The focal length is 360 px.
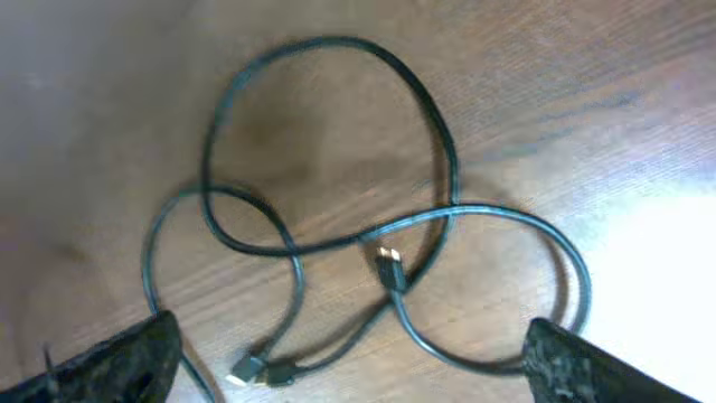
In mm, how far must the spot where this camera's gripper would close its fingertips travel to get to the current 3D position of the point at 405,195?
142

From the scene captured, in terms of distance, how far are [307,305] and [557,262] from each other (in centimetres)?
16.1

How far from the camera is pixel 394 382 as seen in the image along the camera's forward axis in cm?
24.4

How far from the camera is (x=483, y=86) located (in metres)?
0.210

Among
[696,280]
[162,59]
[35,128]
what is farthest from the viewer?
[35,128]

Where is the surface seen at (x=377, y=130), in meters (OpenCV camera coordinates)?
(0.014, -0.043, 0.226)

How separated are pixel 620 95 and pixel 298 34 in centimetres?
19.0

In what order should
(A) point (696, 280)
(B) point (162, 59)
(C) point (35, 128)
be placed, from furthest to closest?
1. (C) point (35, 128)
2. (B) point (162, 59)
3. (A) point (696, 280)

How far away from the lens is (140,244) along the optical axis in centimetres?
27.5

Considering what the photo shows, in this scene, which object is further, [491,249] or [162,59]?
[162,59]

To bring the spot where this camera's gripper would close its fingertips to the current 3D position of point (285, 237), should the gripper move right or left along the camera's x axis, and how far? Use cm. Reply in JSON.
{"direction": "left", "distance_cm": 4.7}

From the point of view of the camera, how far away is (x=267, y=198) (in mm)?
248

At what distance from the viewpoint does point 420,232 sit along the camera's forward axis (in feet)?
0.747

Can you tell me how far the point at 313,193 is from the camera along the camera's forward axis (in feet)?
0.788

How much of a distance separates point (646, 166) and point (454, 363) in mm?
160

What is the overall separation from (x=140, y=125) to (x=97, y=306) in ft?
0.498

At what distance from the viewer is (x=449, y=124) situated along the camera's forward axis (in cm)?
21.7

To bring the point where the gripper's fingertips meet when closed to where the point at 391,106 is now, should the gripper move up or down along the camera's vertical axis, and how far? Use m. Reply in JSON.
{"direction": "up", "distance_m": 0.092}

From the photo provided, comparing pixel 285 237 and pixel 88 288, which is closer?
pixel 285 237

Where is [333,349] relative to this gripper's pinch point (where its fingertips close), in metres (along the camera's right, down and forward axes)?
(-0.014, 0.069, 0.156)

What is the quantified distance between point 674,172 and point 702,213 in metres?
0.026

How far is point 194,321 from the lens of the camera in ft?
0.894

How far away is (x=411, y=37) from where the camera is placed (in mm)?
215

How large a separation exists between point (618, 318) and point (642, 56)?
0.480 feet

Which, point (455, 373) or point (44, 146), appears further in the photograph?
point (44, 146)

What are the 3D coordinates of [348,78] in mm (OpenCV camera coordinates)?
(-4, -76, 226)

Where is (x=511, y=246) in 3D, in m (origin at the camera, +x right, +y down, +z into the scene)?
(0.094, 0.028, 0.217)
